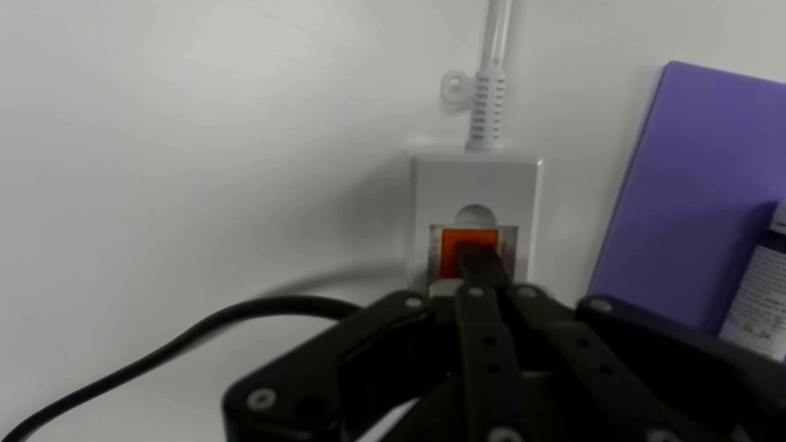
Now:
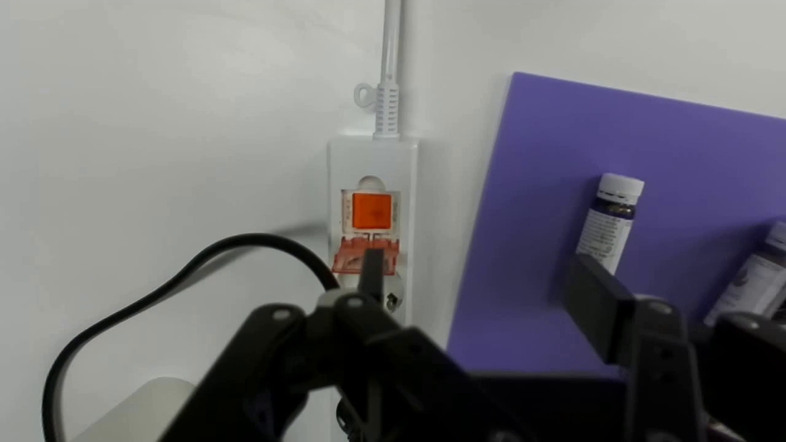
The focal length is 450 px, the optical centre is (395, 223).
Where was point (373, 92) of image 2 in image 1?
[469, 83]
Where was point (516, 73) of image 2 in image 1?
[671, 63]
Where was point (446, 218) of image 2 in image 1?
[553, 259]
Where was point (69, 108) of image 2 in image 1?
[18, 100]
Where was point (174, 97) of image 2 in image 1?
[174, 86]
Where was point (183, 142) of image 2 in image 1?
[186, 151]
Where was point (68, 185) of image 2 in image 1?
[16, 209]
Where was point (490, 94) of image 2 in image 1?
[629, 90]
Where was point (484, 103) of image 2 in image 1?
[619, 102]
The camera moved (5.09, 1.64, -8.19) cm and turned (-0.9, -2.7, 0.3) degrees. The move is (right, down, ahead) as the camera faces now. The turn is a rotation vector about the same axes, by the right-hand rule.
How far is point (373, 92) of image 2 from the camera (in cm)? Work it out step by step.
Same point in image 1: (469, 83)
Lens distortion: small
Corrected for the turn = (469, 83) rotated by (0.9, 2.7, -0.3) degrees = (491, 73)
Disparity in x = 491 - 373 = 118 px
Pixels from centre = 491 - 395 = 96 px
Depth = (focal length * move right - pixels from centre * move ahead) / disparity = (450 * 5.09 - 96 * (-8.19)) / 118 = (2290.5 - (-786.24)) / 118 = 3076.74 / 118 = 26.1 cm
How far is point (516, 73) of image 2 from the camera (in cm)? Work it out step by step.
Same point in image 1: (671, 63)
Lens distortion: small
Corrected for the turn = (671, 63) rotated by (0.9, 2.7, -0.3) degrees = (702, 48)
Disparity in x = 702 - 516 = 186 px
Pixels from centre = 702 - 395 = 307 px
Depth = (focal length * move right - pixels from centre * move ahead) / disparity = (450 * 5.09 - 307 * (-8.19)) / 186 = (2290.5 - (-2514.33)) / 186 = 4804.83 / 186 = 25.8 cm
